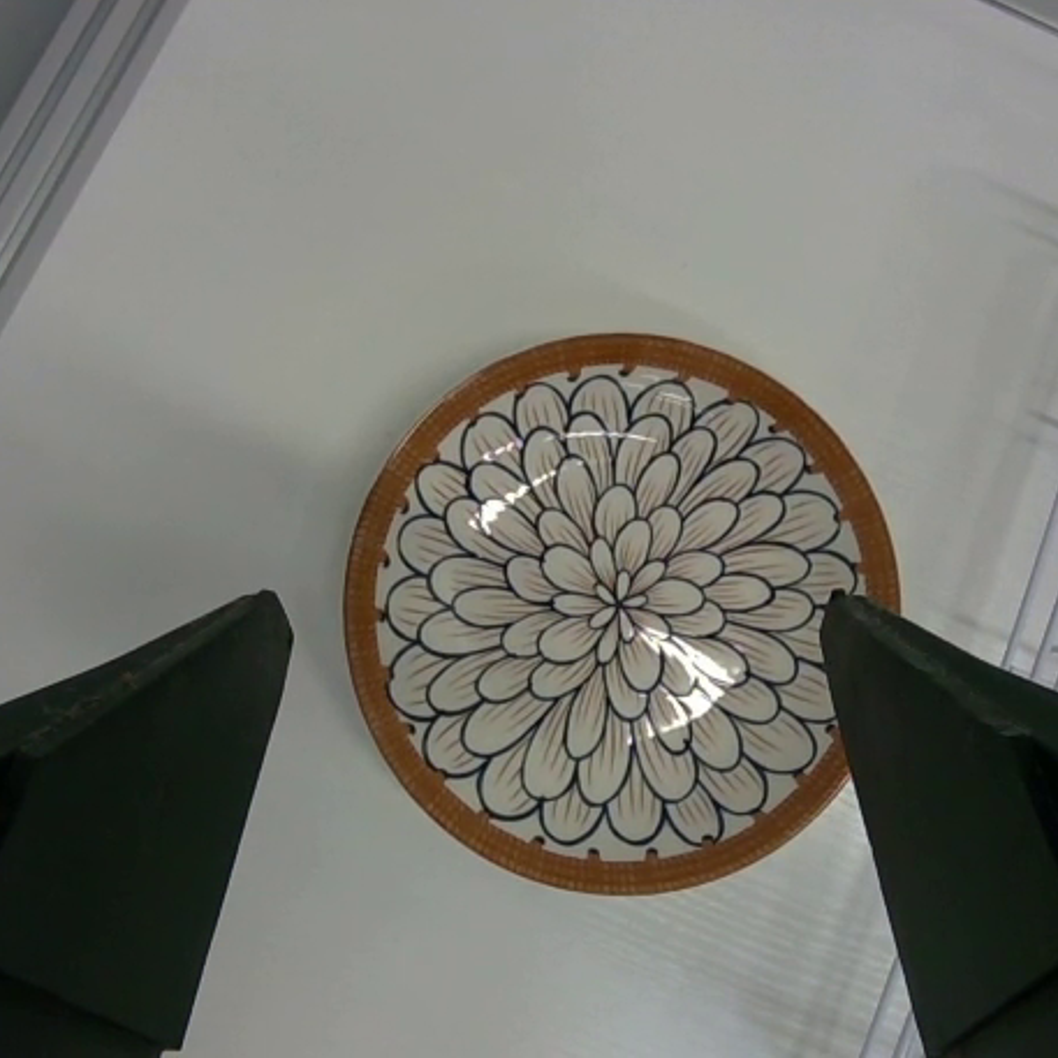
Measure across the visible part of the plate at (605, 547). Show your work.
True size: about 20.6 cm
Edge pixels: (533, 878), (693, 346)
Size in pixels = sqrt((693 - 533)^2 + (878 - 346)^2) = 556 px
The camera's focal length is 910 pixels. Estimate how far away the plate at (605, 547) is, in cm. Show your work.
Depth = focal length * true size / size in pixels = 910 * 20.6 / 556 = 33.7 cm
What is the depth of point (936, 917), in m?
0.102
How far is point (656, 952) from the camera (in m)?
0.346
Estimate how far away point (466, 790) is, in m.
0.326
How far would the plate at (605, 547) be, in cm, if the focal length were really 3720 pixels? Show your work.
Depth = focal length * true size / size in pixels = 3720 * 20.6 / 556 = 137.8 cm
